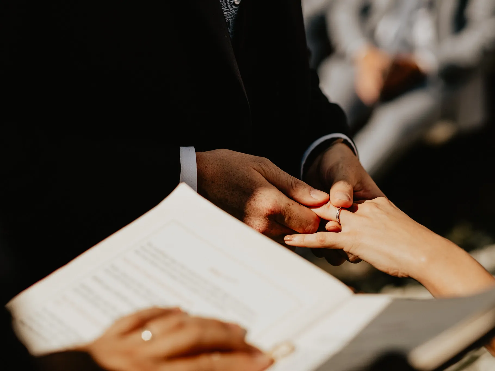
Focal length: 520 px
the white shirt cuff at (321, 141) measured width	70 millimeters
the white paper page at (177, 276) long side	259 millimeters
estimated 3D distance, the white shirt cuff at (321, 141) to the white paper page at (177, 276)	361 millimeters
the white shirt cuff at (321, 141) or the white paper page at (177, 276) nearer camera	the white paper page
